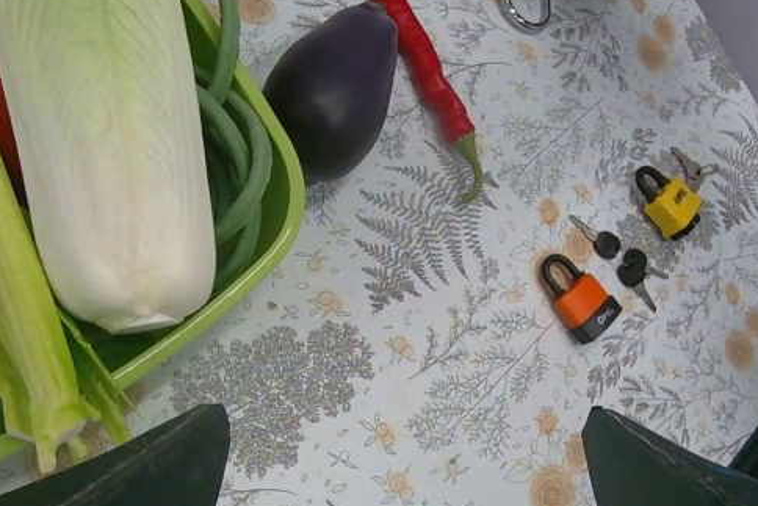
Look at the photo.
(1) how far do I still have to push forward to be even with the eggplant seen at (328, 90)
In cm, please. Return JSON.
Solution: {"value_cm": 26.6}
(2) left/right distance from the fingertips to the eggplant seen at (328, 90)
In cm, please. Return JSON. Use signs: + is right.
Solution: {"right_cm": -5.0}
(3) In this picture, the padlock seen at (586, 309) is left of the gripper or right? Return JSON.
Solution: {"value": "right"}
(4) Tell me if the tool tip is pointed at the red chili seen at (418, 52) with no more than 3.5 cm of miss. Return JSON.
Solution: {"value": false}
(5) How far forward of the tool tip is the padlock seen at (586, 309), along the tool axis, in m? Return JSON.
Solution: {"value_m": 0.249}
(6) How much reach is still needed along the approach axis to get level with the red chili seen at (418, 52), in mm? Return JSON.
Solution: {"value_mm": 386}
